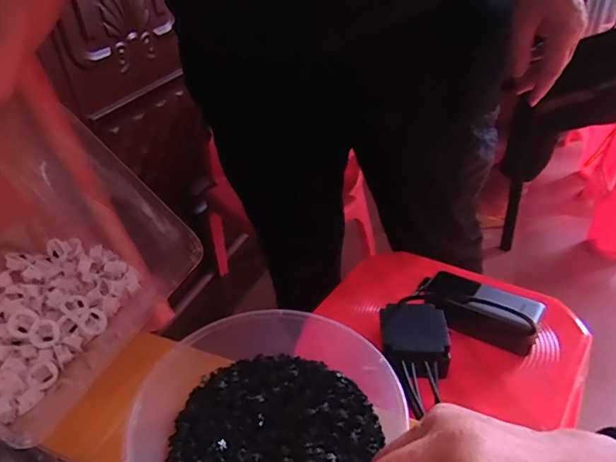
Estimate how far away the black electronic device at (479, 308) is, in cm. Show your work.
Opposite edges: (415, 291), (537, 333)
Real size ~ 16.4 cm
Size in pixels = sqrt((537 - 415)**2 + (333 - 291)**2) = 129 px
Focal length ~ 470 px
Depth = focal length * real size / size in pixels = 470 * 16.4 / 129 = 59.8 cm
